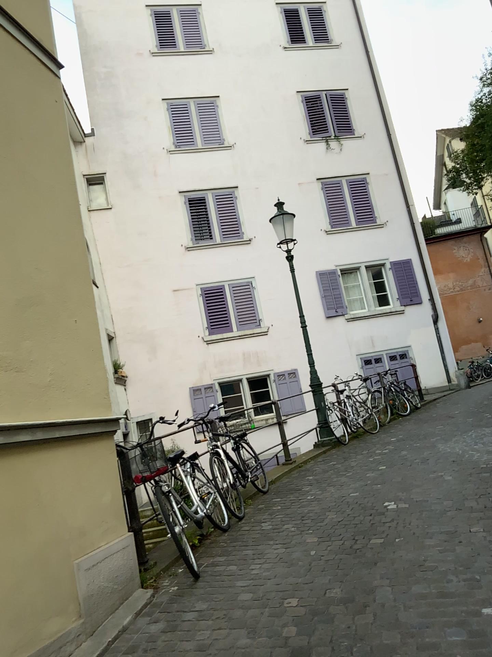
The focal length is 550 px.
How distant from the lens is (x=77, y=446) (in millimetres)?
3559

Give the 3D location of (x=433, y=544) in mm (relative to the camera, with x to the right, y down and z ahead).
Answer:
(1275, 1488, 3752)

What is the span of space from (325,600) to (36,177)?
3.32 meters

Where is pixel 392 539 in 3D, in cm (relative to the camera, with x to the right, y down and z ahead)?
(105, 154, 398)

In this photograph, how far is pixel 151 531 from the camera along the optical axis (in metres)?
4.66

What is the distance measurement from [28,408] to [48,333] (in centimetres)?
54

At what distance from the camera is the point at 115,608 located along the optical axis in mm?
3436

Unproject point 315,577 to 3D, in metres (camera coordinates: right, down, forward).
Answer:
(0.44, 1.61, 3.53)

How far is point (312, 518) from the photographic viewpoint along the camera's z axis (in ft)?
16.0

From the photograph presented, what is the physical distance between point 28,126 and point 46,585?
2.98 metres

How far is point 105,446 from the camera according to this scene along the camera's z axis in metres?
3.90

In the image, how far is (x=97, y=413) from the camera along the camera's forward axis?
3895mm

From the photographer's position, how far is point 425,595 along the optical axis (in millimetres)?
3041

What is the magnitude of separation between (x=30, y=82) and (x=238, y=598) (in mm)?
3830

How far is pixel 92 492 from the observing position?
3.58 metres

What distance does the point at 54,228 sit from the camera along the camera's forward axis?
3.86 m
